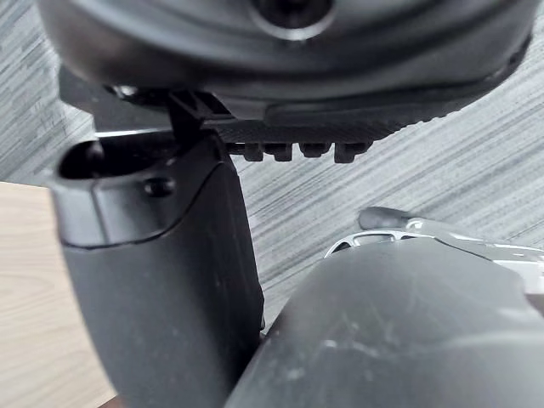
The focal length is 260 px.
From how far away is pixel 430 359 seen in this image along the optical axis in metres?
0.05

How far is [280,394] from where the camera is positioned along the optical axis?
0.05 metres

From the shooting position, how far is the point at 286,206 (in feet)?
2.10

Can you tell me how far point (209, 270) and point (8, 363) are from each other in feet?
1.81

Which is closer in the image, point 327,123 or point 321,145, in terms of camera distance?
point 327,123

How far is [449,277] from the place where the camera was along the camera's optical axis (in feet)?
0.25

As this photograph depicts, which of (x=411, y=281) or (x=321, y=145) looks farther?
(x=321, y=145)

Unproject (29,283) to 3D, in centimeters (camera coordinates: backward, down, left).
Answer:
(-44.9, 13.1, 44.1)

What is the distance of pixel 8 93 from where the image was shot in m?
1.01

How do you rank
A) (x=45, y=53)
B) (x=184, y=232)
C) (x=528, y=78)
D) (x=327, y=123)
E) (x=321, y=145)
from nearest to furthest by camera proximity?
(x=184, y=232), (x=327, y=123), (x=321, y=145), (x=528, y=78), (x=45, y=53)

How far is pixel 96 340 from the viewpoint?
45 millimetres

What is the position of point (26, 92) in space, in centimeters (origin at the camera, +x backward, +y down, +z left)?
(-97.6, -45.9, 97.9)

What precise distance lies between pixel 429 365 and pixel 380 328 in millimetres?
12

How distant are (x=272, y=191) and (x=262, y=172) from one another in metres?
0.06

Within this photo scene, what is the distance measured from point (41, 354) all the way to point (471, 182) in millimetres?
854

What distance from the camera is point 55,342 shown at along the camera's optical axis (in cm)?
44.2

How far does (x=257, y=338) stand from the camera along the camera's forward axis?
6.6 cm

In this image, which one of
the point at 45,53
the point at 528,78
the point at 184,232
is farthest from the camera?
the point at 45,53

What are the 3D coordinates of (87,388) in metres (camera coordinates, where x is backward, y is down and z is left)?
(-0.448, 0.316, 0.335)

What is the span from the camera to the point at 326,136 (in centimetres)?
8.4

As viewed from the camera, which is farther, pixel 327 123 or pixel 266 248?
pixel 266 248

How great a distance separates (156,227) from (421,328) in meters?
0.06

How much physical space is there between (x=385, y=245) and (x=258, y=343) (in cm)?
6.8
